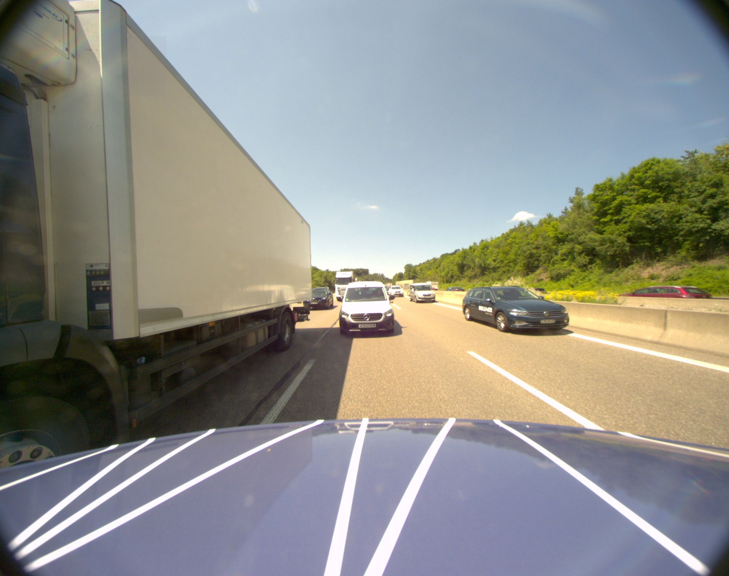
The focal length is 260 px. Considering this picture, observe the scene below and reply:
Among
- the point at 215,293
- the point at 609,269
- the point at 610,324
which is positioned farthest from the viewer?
the point at 609,269

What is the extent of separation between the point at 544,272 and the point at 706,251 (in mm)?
25677

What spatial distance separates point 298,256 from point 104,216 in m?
5.85

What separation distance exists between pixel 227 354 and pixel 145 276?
1.75 meters

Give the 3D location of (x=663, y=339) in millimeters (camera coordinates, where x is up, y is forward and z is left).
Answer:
(-1114, 5838, -6785)

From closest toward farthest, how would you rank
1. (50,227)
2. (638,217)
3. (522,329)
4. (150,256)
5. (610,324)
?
(50,227), (150,256), (610,324), (522,329), (638,217)

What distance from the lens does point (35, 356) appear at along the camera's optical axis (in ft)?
5.25

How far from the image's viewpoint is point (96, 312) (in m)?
1.96

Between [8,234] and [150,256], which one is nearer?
[8,234]

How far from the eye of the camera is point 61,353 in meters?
1.79

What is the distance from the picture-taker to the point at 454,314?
45.8ft

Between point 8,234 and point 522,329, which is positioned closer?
point 8,234

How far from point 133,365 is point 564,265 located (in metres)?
56.4

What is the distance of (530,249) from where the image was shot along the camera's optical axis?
5415 centimetres

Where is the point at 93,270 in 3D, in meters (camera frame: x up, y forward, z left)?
(0.17, 2.07, 2.20)

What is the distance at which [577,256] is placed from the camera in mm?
43773

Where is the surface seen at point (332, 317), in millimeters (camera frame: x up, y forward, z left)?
(-1525, 14473, 1879)

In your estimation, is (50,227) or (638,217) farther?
(638,217)

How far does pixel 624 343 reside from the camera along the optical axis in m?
6.58

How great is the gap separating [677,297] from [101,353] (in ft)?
79.6

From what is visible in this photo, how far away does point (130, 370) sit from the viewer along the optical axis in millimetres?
2560

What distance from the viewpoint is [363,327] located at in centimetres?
753

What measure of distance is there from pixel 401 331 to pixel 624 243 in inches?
1748
